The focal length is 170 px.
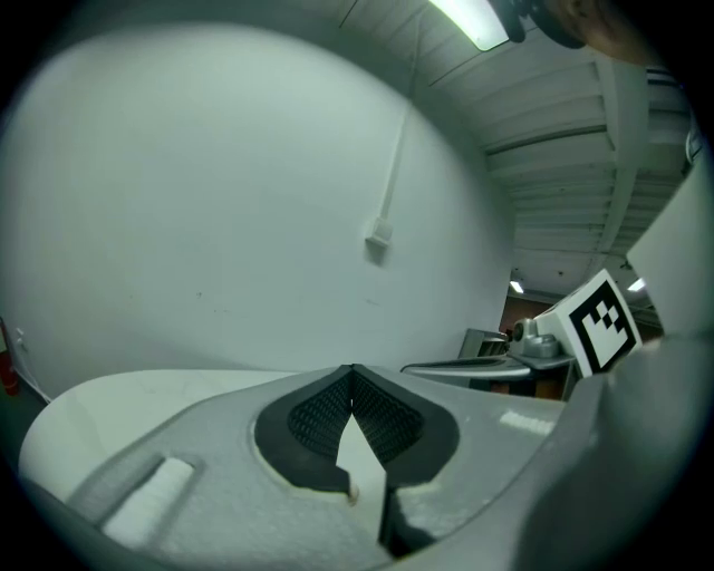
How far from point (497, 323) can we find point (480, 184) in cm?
148.8

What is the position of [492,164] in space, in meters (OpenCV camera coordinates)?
(1.258, -1.105, 1.099)

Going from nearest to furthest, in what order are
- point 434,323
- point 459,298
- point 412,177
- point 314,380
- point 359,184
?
point 314,380, point 359,184, point 412,177, point 434,323, point 459,298

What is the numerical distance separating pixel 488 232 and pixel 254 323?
5.542 feet

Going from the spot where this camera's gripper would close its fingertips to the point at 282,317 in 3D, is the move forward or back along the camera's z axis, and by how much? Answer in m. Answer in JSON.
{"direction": "forward", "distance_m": 0.415}

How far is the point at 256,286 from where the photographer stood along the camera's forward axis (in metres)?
0.475

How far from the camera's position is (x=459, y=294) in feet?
3.338

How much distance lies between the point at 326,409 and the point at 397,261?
69.4cm

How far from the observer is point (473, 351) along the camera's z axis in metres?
1.109

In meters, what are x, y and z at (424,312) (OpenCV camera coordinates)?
(0.366, 0.155, 0.856)

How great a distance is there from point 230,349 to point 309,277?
1.177 feet

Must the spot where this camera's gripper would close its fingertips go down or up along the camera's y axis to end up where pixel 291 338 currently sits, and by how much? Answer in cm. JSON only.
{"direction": "down", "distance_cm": 13.6}

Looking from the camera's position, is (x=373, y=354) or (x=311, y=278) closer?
(x=311, y=278)

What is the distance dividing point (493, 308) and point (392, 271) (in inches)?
57.41

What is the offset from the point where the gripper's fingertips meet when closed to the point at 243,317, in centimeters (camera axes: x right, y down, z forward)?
(-36.0, 5.1, 35.6)

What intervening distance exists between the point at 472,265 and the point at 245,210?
1.339m

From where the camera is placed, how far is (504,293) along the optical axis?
1.579m

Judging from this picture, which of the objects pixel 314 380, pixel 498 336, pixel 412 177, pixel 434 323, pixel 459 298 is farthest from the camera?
pixel 498 336

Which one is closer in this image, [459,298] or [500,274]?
[459,298]

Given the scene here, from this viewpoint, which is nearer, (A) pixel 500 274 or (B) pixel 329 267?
(B) pixel 329 267

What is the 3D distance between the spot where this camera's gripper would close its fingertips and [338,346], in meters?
0.565

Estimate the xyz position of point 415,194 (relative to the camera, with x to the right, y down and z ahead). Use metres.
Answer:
(0.286, -0.432, 0.730)

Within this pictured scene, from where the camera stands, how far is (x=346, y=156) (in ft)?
1.797

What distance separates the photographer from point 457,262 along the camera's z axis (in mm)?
964

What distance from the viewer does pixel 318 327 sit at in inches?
23.13

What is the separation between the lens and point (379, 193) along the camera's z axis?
63.6 centimetres

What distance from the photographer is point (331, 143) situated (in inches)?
20.17
